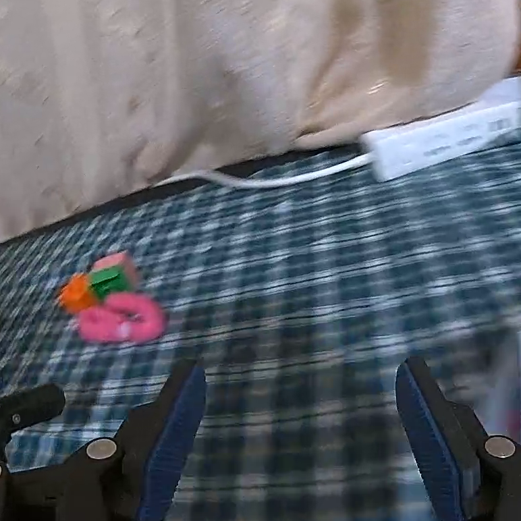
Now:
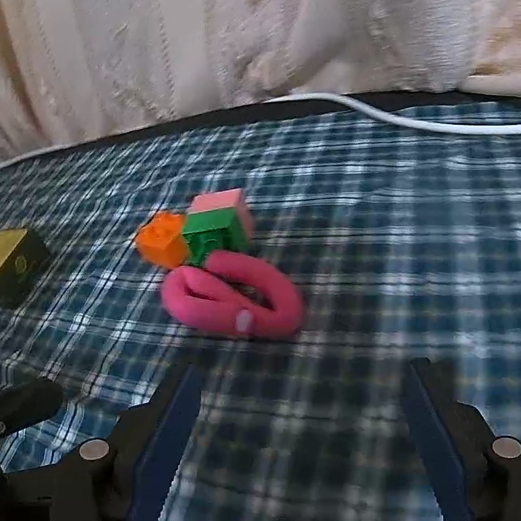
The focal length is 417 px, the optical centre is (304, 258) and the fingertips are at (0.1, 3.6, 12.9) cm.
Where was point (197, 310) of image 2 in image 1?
[97, 329]
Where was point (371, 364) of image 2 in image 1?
[205, 346]
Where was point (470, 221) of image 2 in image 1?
[284, 246]
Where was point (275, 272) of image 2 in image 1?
[145, 299]
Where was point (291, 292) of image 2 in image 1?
[154, 309]
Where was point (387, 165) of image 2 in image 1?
[234, 219]
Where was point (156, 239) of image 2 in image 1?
[73, 293]
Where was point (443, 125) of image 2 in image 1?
[280, 180]
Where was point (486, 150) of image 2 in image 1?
[309, 192]
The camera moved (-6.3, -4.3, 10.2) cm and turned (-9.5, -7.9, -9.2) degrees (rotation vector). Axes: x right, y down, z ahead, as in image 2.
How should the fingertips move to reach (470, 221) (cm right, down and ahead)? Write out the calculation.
Match in image 1: (284, 246)
Lens distortion: too large to triangulate
Estimated depth ≈ 23.7 cm
Right of the camera ≈ 10.0 cm
Down from the camera ≈ -2.2 cm
Offset = (right, down, depth) - fingertips = (10.0, -2.2, 23.7) - (0.1, 3.6, 12.9) = (9.9, -5.8, 10.8) cm
Between the fingers? no
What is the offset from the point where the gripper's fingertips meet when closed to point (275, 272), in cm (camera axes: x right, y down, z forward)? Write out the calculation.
Match in image 1: (145, 299)
Lens distortion: too large to triangulate
Estimated depth ≈ 21.3 cm
Right of the camera = (x - centre x) * depth / focal length = (275 - 304) * 21.3 / 417 = -1.5 cm
Down from the camera = (y - centre y) * depth / focal length = (272 - 258) * 21.3 / 417 = 0.7 cm
Offset = (right, down, depth) - fingertips = (-1.5, 0.7, 21.3) - (0.1, 3.6, 12.9) = (-1.6, -2.9, 8.4) cm
Between the fingers? no
